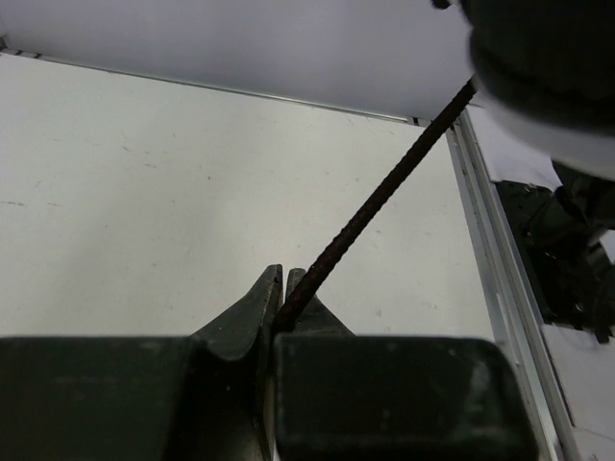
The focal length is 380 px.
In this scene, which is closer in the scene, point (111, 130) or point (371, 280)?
point (371, 280)

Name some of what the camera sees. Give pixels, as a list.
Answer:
- ear cup (548, 67)
- braided cable (384, 187)

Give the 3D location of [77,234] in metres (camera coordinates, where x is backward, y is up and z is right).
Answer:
(-0.352, -0.001, -0.209)

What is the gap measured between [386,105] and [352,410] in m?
0.639

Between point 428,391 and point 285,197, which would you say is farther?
point 285,197

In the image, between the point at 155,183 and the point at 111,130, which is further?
the point at 111,130

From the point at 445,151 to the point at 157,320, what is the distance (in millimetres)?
429

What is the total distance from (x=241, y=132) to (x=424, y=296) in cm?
30.4

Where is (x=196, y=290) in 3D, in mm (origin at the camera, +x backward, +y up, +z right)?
(-329, -49, -91)

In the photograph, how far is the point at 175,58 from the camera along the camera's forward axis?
23.24 inches

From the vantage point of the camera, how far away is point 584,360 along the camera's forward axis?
33.0 centimetres

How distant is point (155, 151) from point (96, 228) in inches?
5.05

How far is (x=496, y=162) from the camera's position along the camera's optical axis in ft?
1.697

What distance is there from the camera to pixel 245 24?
1.795 ft

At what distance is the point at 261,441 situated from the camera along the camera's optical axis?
7.7cm

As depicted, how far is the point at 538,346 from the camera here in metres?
0.336

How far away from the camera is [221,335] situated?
8.1 centimetres

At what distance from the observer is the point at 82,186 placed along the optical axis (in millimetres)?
393
